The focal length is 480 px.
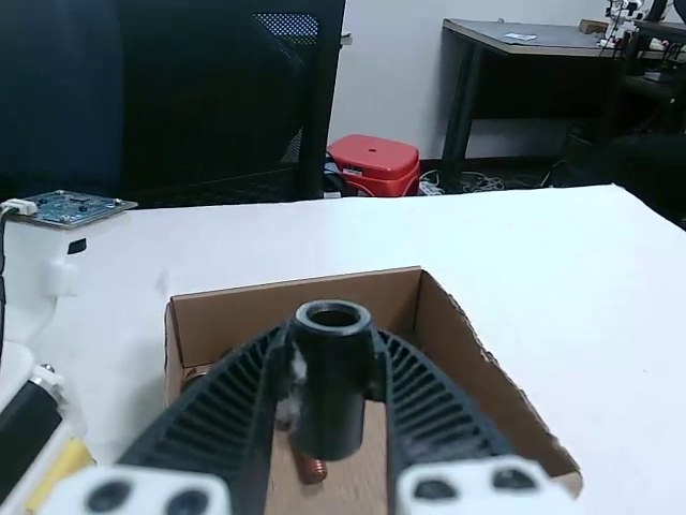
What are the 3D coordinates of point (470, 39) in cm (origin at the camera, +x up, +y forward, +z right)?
(77.7, 172.8, 41.6)

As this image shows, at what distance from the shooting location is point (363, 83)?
6.177 feet

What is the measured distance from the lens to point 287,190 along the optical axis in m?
0.722

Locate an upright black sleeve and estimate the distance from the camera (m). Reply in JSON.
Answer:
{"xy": [333, 376], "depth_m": 0.116}

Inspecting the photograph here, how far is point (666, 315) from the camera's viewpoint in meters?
0.356

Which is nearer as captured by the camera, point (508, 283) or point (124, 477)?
point (124, 477)

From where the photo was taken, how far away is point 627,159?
136.2 cm

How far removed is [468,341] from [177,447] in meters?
0.199

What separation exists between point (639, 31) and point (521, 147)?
0.731 m

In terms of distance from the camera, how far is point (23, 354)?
16.8 cm

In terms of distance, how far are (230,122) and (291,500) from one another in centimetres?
47.6

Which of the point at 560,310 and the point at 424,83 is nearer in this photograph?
the point at 560,310

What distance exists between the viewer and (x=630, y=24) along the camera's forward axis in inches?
59.76

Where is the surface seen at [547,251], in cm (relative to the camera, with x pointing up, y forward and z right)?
(0.5, 42.0, 16.8)

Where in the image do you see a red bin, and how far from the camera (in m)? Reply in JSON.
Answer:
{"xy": [370, 162], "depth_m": 1.293}

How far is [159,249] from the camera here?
1.271 ft

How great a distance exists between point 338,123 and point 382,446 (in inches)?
70.86

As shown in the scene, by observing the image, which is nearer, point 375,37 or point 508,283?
point 508,283

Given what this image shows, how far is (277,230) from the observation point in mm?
422
